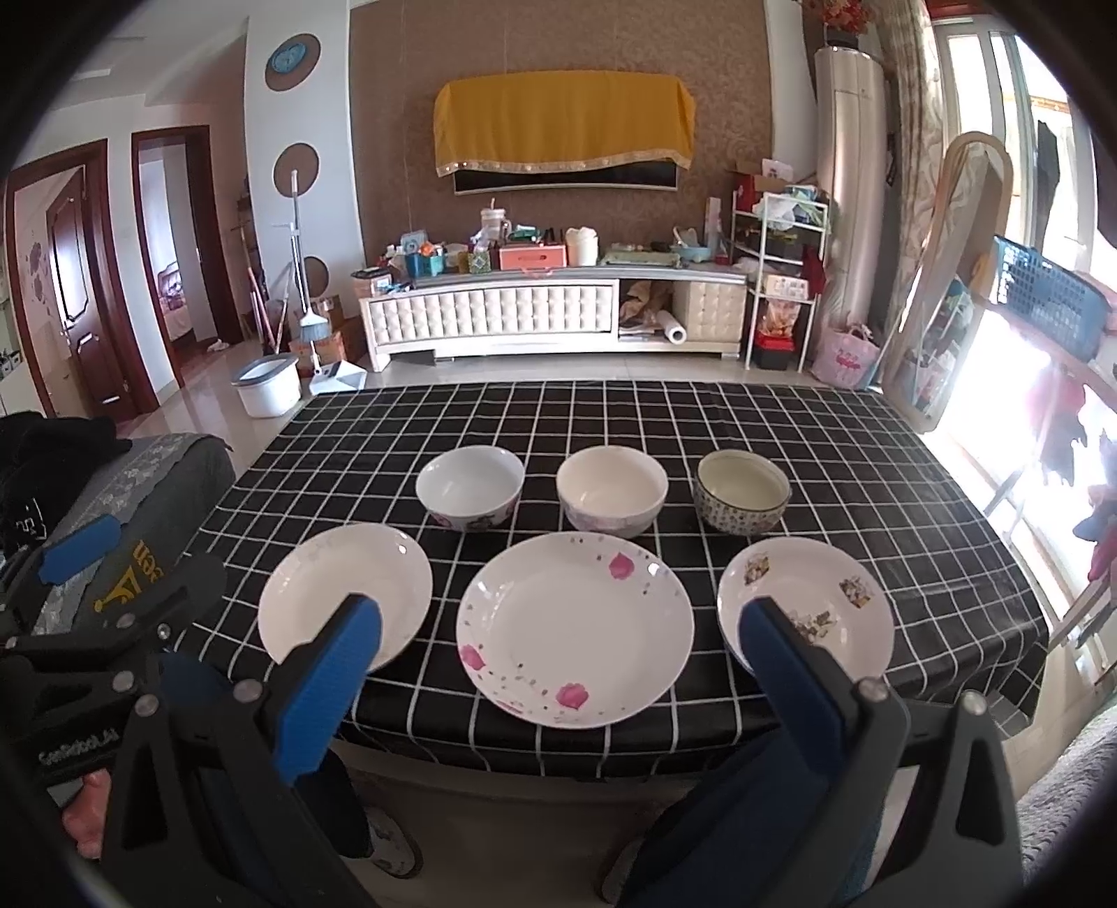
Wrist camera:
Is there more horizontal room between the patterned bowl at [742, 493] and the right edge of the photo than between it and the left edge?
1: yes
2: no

2

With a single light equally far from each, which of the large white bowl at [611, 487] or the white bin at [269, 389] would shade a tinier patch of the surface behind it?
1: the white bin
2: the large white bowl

2

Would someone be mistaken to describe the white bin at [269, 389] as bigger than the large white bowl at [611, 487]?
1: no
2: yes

1

